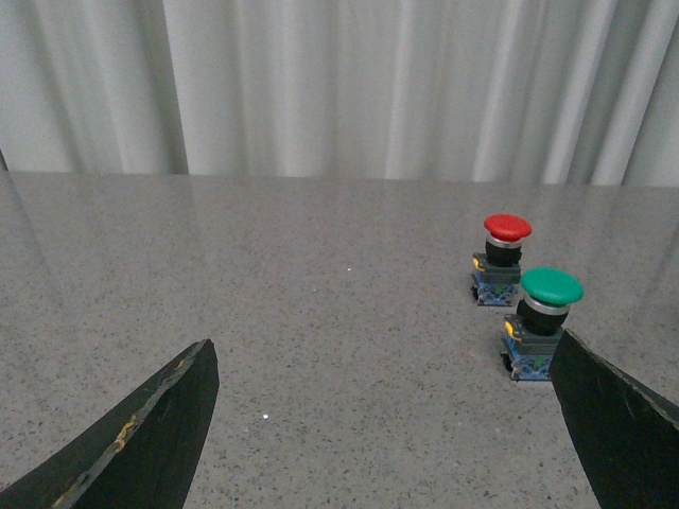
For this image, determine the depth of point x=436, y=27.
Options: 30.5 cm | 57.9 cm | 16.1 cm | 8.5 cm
57.9 cm
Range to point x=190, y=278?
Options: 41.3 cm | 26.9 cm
41.3 cm
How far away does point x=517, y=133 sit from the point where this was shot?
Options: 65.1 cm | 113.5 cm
65.1 cm
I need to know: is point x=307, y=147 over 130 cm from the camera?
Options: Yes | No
No
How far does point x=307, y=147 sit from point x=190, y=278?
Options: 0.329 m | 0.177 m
0.329 m
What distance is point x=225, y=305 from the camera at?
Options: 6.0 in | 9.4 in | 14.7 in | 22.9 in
14.7 in
